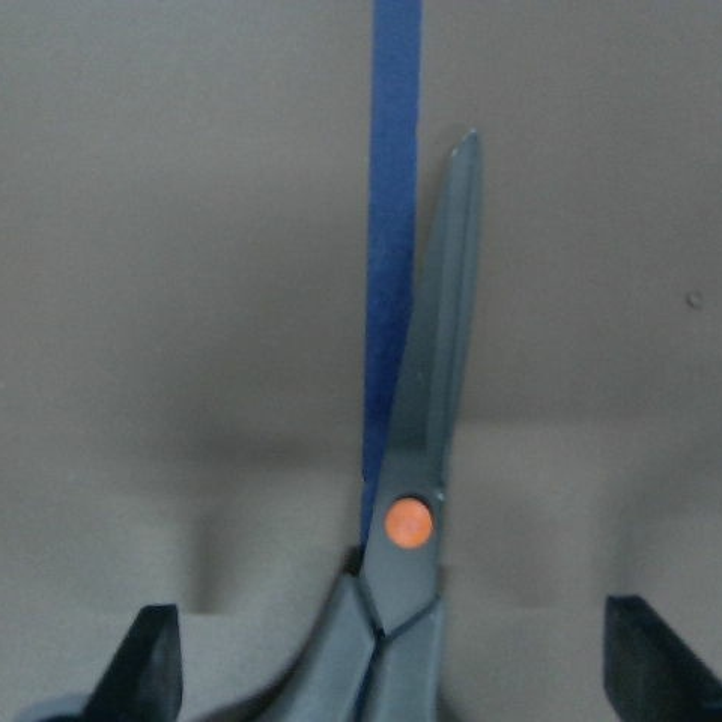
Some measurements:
Question: How far the fingers are from the orange pivot at [406, 522]? Roughly is fine. Write numbers in words.
Answer: Three centimetres.

Question: Distance, please: fingertips to the scissors at [430, 376]. Roughly is fine. Write numbers in words.
Answer: Six centimetres.

